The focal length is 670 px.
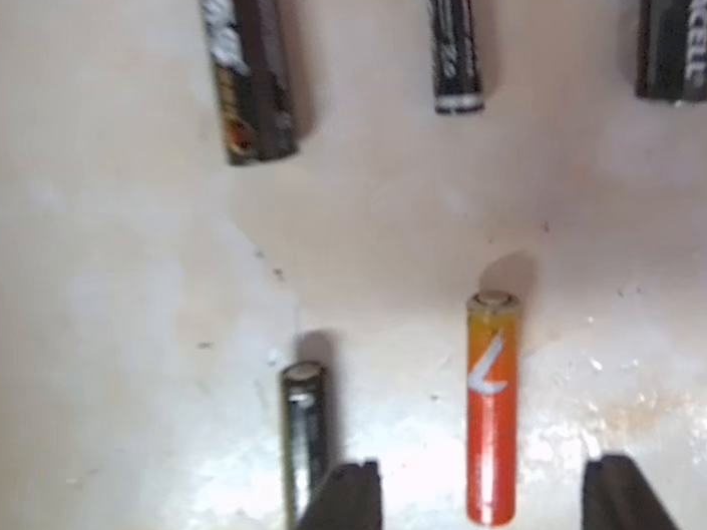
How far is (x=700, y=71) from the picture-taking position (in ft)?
0.357

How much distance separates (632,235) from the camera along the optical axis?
0.428ft

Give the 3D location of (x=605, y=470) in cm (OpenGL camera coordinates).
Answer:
(3.4, -2.5, -9.1)

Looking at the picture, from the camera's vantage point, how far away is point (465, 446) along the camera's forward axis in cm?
14.5

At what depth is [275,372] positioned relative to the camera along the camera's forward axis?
0.518 feet

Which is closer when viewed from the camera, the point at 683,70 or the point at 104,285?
the point at 683,70

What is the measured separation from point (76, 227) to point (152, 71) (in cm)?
3.7

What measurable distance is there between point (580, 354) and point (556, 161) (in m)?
0.038

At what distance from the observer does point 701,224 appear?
0.126m

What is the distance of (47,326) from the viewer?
16.8cm

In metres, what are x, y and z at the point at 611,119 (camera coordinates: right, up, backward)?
(0.051, 0.027, -0.125)

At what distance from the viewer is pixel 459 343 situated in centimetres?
14.6

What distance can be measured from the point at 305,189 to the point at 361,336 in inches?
1.24

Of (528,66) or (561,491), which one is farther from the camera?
(561,491)

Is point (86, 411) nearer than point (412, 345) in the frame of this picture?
No

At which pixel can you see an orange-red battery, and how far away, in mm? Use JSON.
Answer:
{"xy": [489, 416], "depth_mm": 138}

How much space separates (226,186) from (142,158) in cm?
1.9

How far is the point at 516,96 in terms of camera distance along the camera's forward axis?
0.129 meters
